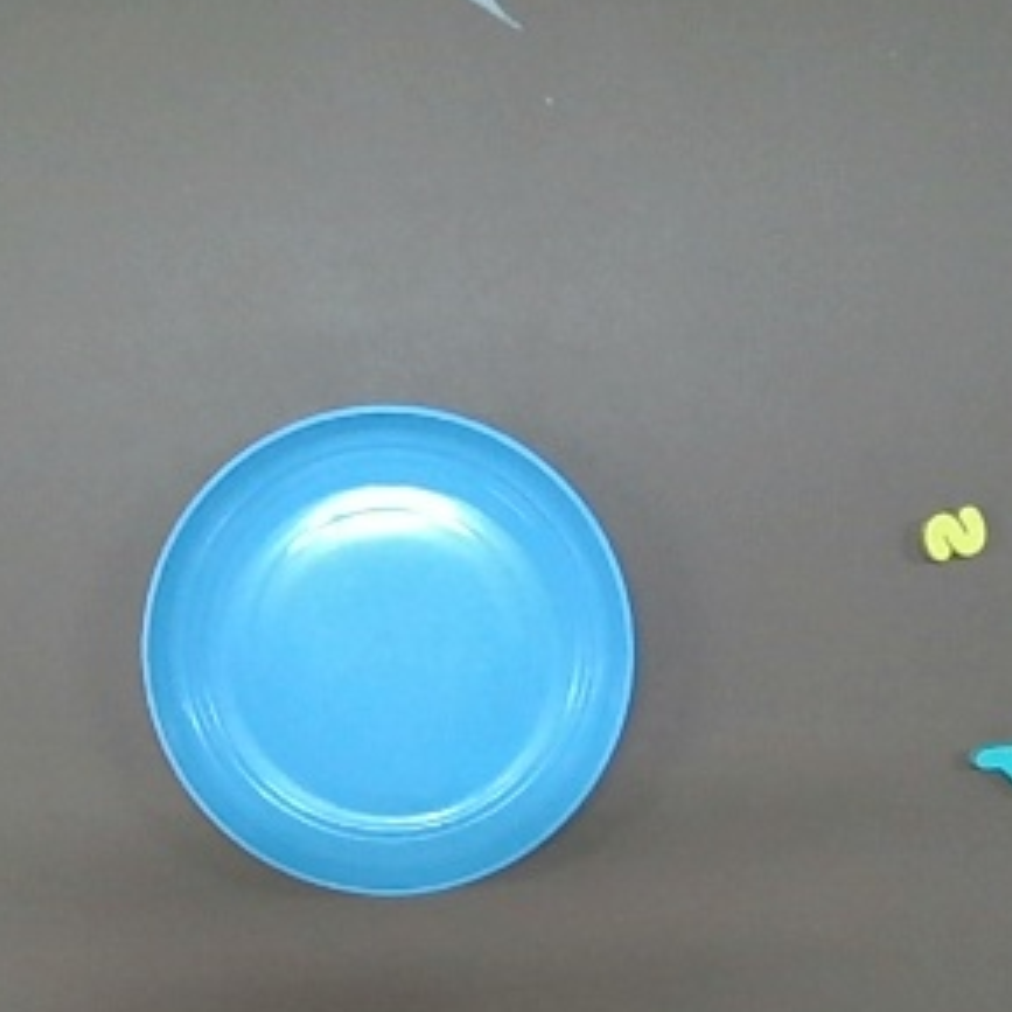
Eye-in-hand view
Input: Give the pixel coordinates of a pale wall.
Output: Not in the image.
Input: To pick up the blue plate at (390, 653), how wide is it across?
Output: ~198 millimetres.
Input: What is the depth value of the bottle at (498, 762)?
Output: Not visible.
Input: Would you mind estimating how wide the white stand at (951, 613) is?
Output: No white stand in view.
